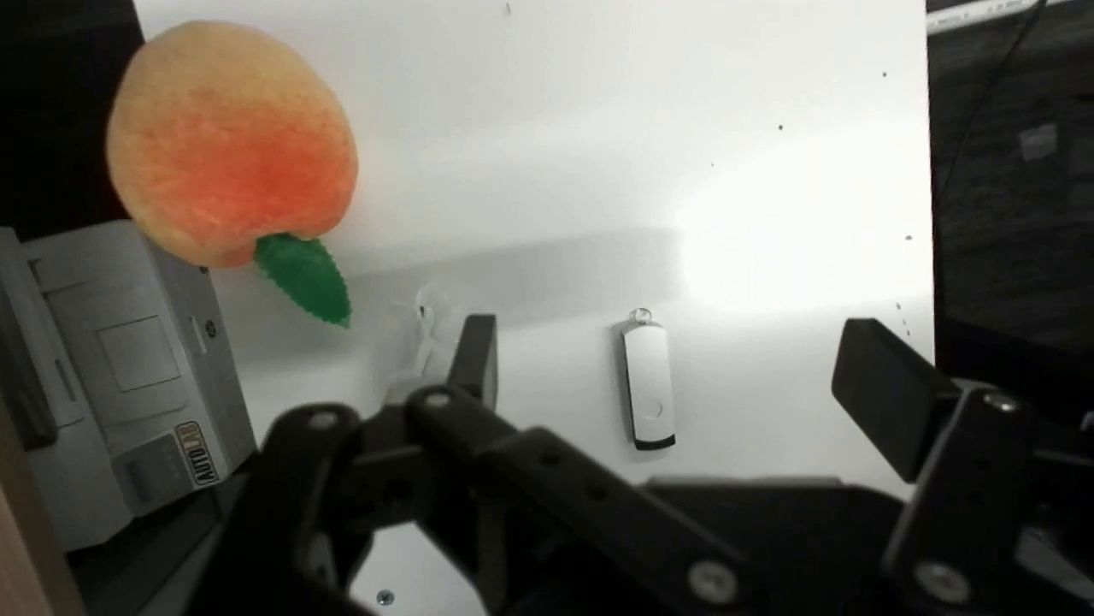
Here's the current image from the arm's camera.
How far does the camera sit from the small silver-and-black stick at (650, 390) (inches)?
10.5 in, roughly.
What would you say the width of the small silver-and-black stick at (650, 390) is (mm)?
About 20 mm, judging by the image.
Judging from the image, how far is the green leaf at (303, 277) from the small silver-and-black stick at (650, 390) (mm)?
145 mm
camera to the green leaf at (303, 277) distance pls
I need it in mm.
Around 223 mm.
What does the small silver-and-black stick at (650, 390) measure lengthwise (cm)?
I'd say 6.1 cm.
